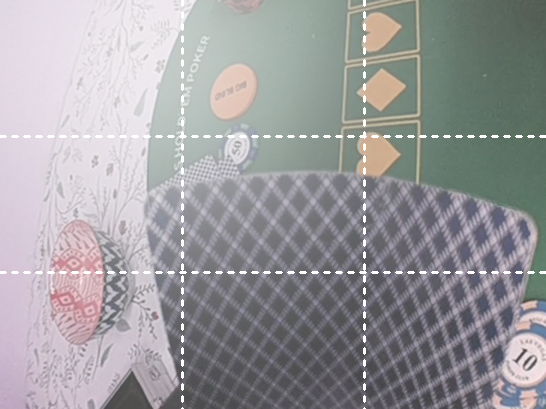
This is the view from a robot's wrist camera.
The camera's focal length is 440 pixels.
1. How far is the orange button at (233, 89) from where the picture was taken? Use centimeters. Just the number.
35.2
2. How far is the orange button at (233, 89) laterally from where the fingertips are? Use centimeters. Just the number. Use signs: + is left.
+6.9
